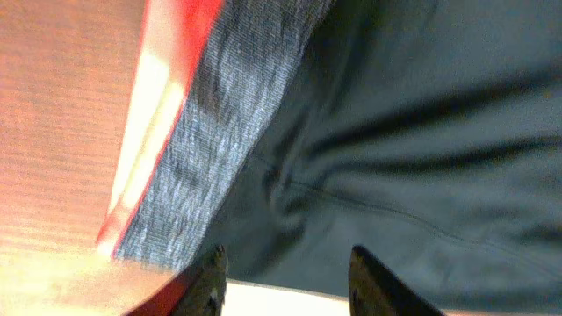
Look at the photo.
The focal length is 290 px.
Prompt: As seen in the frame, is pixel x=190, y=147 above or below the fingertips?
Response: In the frame, pixel x=190, y=147 is above the fingertips.

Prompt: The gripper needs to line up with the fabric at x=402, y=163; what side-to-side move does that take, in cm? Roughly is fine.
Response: About 7 cm to the right.

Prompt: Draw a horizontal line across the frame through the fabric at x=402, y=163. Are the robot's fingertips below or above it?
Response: In the frame, the robot's fingertips are below the fabric at x=402, y=163.

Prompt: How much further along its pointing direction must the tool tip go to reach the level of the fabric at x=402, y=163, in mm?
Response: Estimated 66 mm.

